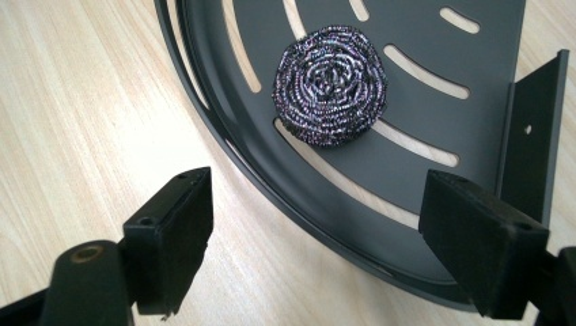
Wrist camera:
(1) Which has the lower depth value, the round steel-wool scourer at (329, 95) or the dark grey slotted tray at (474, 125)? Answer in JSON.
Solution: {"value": "round steel-wool scourer"}
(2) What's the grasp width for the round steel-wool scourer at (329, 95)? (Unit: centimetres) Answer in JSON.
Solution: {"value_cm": 5.5}
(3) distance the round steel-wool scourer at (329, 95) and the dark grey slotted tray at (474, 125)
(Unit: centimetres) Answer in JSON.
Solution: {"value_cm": 9.4}
